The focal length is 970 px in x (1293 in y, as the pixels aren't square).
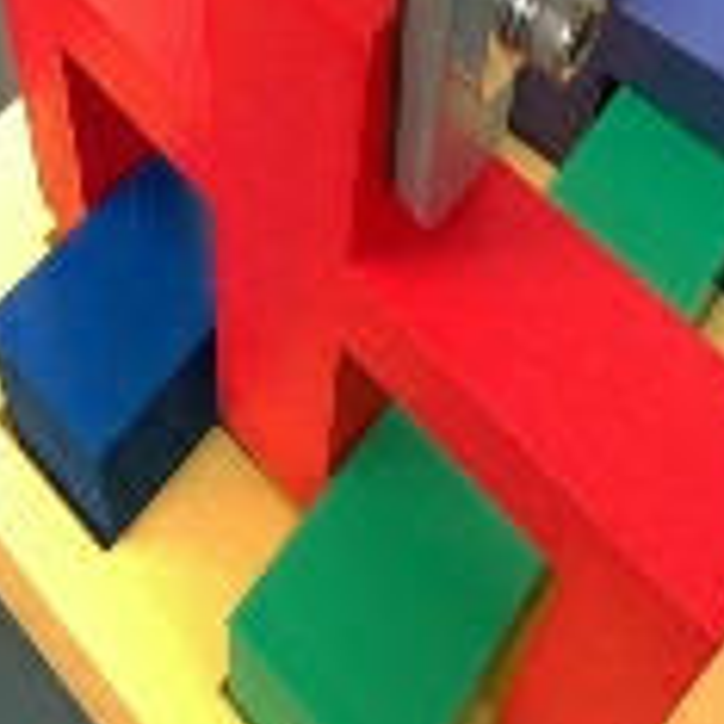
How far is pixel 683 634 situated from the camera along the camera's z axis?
131mm

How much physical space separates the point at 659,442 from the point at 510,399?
0.068 ft

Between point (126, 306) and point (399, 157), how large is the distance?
0.08 m

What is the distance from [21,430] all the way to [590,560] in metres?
0.13

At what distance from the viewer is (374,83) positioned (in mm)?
124

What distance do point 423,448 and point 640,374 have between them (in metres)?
0.05

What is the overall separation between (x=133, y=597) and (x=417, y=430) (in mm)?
65

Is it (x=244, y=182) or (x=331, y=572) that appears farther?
(x=331, y=572)

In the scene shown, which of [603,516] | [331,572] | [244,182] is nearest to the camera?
[603,516]

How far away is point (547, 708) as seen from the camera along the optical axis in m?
0.17

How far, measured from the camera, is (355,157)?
13.0 cm

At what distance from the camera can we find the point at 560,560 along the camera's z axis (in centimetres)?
14.3

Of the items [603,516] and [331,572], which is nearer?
[603,516]

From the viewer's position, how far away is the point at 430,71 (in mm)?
119

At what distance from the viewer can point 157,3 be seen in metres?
0.17

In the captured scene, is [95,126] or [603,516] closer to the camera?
[603,516]

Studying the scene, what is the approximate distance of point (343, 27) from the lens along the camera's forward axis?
0.12m

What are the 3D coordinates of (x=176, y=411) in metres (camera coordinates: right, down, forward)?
(-0.039, 0.008, 0.200)

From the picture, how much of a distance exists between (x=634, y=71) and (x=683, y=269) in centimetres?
4.3

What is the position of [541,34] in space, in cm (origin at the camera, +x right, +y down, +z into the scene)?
(2.0, -2.8, 11.0)

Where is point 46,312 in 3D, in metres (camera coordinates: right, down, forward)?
(-0.065, -0.008, 0.195)

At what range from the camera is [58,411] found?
186mm

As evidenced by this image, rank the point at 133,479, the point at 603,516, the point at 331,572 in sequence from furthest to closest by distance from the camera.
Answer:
the point at 133,479 > the point at 331,572 > the point at 603,516
